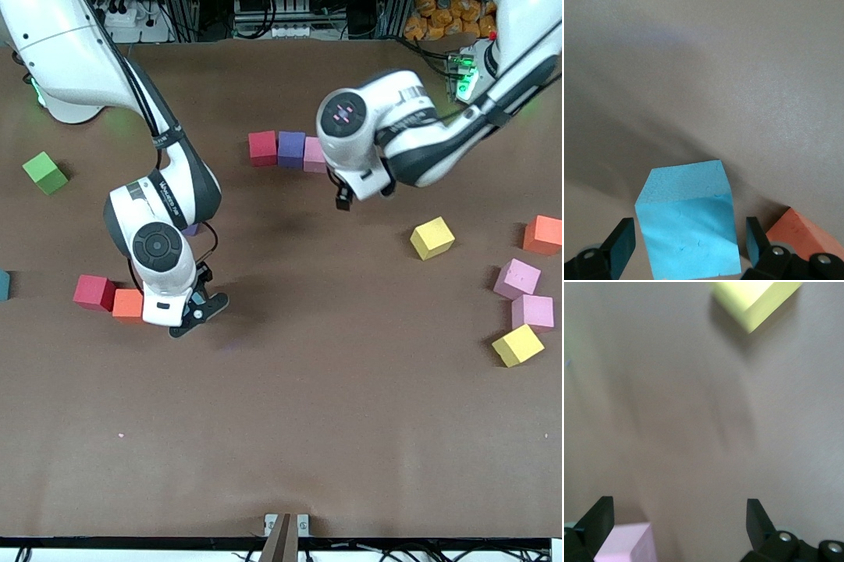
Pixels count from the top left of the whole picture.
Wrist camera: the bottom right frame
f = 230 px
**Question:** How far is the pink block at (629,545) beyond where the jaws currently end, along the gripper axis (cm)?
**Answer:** 6.2 cm

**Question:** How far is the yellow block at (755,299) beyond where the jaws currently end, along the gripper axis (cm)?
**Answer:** 1.7 cm

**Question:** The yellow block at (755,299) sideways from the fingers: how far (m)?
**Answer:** Right 0.055 m

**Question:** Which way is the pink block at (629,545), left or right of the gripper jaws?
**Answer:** Left

